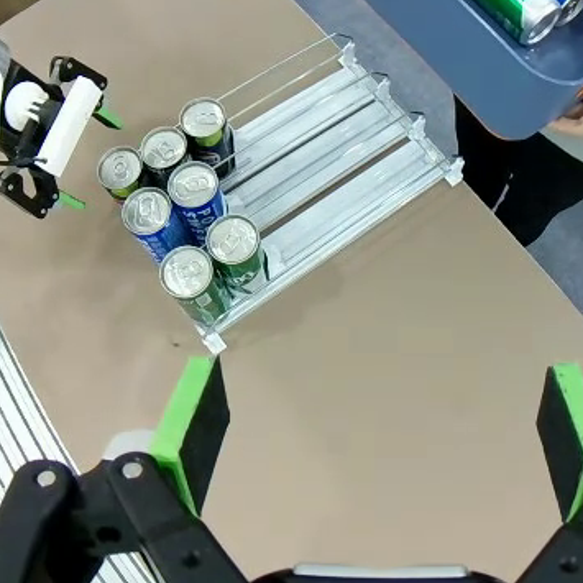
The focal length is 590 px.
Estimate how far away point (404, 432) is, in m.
0.63
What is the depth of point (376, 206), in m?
0.73
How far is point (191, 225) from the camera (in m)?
0.61
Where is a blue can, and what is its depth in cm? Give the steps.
Location: (194, 186)
Edges: (179, 213), (219, 188)
Size in pixels = √((219 − 179)² + (213 − 188)²) = 47 px
Real size ≈ 4.8 cm
Depth = focal length × real size ÷ size in pixels = 590 × 4.8 ÷ 47 = 60.3 cm
